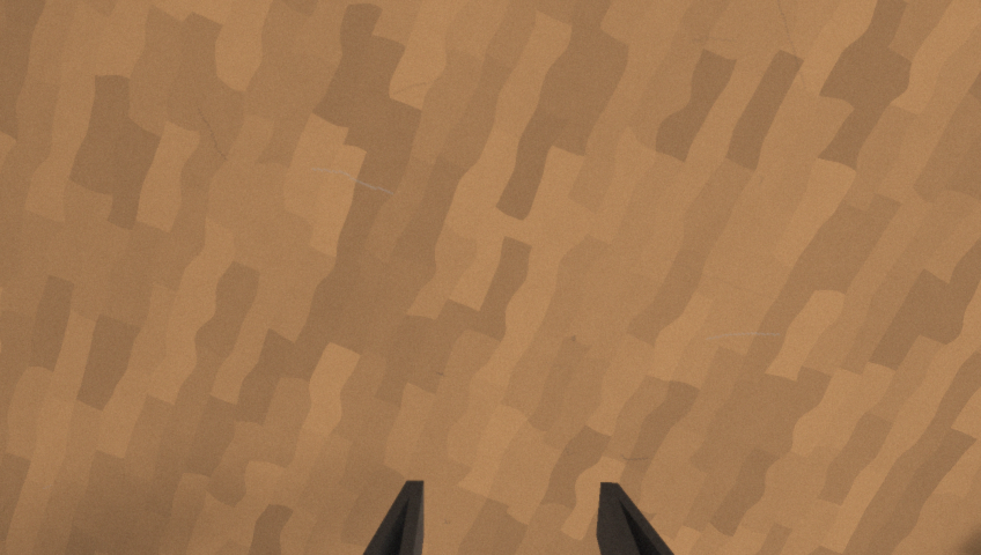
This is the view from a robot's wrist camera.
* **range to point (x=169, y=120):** 163 millimeters
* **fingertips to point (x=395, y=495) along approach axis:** 43 millimeters
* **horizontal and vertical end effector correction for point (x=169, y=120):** 86 millimeters to the left; 84 millimeters up
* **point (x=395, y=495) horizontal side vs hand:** left
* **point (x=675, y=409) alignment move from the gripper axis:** 51 millimeters to the right; 1 millimeter up
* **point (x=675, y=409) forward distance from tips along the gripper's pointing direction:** 44 millimeters
